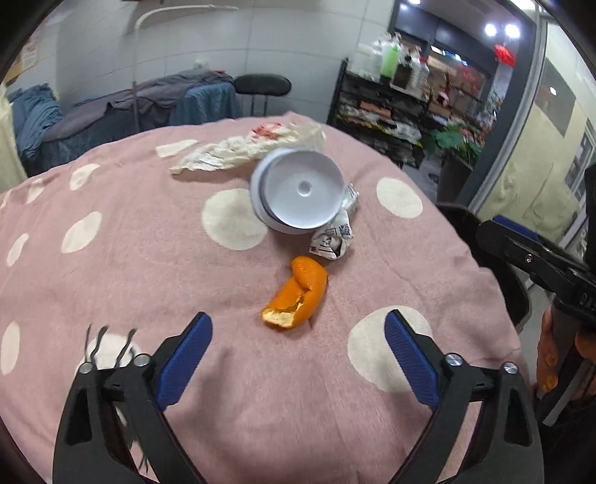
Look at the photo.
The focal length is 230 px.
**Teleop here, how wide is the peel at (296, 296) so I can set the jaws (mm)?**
33 mm

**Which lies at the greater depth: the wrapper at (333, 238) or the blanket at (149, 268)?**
It's the wrapper.

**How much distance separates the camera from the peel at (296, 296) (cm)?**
17.1 cm.

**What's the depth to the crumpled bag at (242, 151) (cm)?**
The crumpled bag at (242, 151) sits about 23.0 cm away.

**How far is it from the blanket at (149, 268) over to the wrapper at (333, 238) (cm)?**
About 16.3 cm, straight-line.

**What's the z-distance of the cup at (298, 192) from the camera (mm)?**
Around 175 mm.

